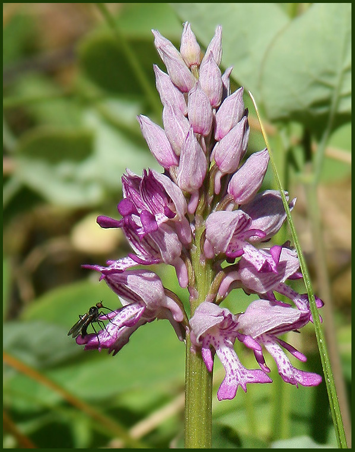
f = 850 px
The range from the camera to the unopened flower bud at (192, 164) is 15.3cm.
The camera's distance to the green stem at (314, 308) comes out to 15.0cm.
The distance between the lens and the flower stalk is 15.6cm.
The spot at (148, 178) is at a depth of 15.4cm.
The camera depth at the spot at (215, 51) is 16.2cm.
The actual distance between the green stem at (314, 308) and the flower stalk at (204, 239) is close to 2.3cm.
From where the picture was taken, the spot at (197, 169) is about 15.4cm away.
